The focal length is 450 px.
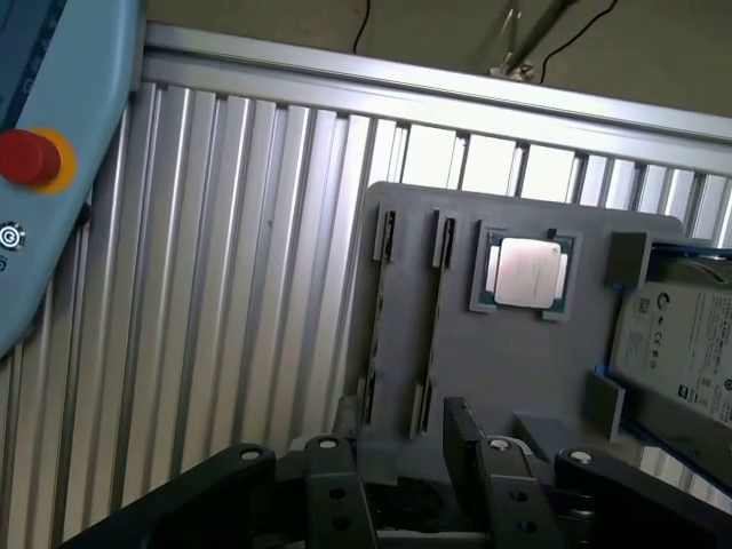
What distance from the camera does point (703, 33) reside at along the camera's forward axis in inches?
42.98

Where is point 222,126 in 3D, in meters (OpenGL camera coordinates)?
(-0.095, 0.102, -0.299)

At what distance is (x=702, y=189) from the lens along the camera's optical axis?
0.30 metres

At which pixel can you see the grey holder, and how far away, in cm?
[515, 379], 30.0 cm

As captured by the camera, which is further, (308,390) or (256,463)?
(308,390)

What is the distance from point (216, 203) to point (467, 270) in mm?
172

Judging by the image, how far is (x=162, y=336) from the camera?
0.31m

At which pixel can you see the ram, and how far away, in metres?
[436,321], 0.286 metres

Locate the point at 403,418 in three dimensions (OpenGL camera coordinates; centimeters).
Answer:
(2.6, -9.3, -30.2)

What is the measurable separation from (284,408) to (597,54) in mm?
1187

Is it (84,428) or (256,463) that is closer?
(256,463)

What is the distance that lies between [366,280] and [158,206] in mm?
149

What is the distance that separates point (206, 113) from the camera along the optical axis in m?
0.29

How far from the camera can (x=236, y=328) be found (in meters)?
0.31

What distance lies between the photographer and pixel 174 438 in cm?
31.5

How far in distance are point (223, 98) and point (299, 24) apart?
0.96 m

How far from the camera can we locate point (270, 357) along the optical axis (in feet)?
1.02

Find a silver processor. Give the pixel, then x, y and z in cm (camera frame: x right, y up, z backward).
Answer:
(526, 273), at (10.0, 0.4, -27.9)

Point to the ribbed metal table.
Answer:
[229, 286]

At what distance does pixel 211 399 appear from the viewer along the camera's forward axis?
31.2 centimetres

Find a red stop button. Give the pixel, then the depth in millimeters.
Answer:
(29, 154), 236 millimeters
